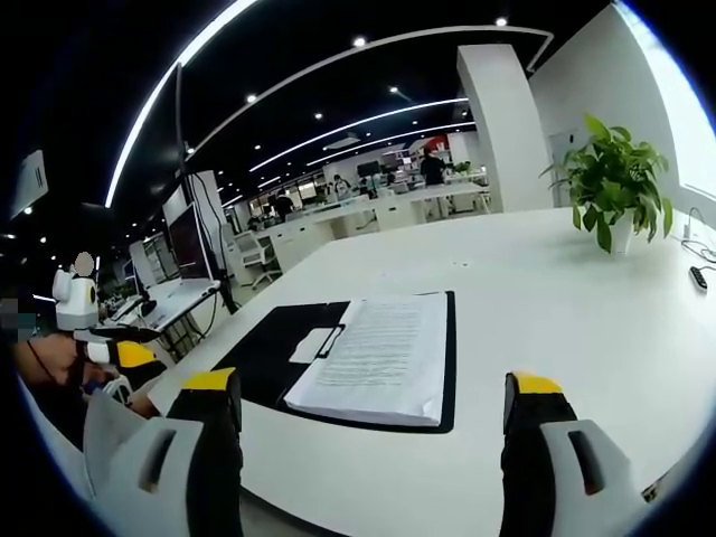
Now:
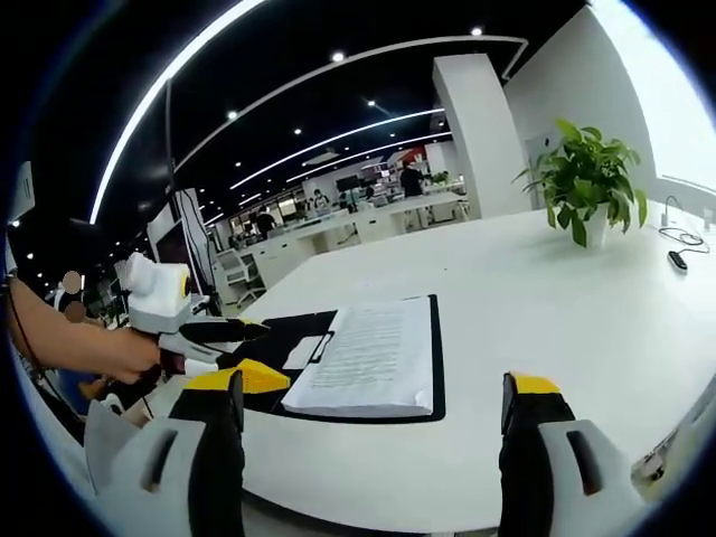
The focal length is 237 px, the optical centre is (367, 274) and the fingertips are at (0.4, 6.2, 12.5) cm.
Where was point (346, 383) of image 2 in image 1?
[353, 383]
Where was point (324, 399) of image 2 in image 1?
[330, 400]
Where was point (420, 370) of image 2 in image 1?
[430, 376]
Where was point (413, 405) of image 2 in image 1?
[420, 415]
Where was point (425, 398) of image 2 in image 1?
[433, 409]
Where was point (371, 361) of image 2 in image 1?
[381, 362]
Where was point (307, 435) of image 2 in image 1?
[309, 436]
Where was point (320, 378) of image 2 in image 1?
[327, 376]
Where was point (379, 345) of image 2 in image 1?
[391, 344]
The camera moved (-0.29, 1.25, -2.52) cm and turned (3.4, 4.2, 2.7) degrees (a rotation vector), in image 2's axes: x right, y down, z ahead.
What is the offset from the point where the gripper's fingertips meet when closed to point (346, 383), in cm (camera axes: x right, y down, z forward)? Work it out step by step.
In image 1: (353, 383)
Lens distortion: small
Corrected for the turn = (353, 383) rotated by (-3.4, -4.2, -2.7) degrees = (340, 402)
Parallax in y = 402 - 383 = 19 px
Pixels from centre = 402 - 274 = 128 px
Depth = (focal length · move down - pixels from centre · move ahead) / parallax = (237 · 1.25 - 128 · (-2.52)) / 19 = (296.25 - (-322.56)) / 19 = 618.81 / 19 = 32.6 cm
Right of the camera ≈ -3.2 cm
Down from the camera ≈ 16.2 cm
Offset = (right, down, depth) - fingertips = (-3.2, 16.2, 32.6) - (0.4, 6.2, 12.5) = (-3.6, 10.0, 20.1) cm
Between the fingers? no
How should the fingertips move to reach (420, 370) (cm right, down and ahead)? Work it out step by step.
In image 1: (430, 376)
Lens distortion: too large to triangulate
Estimated depth ≈ 30.0 cm
Right of the camera ≈ 7.2 cm
Down from the camera ≈ 13.2 cm
Offset = (right, down, depth) - fingertips = (7.2, 13.2, 30.0) - (0.4, 6.2, 12.5) = (6.8, 7.0, 17.5) cm
Between the fingers? no
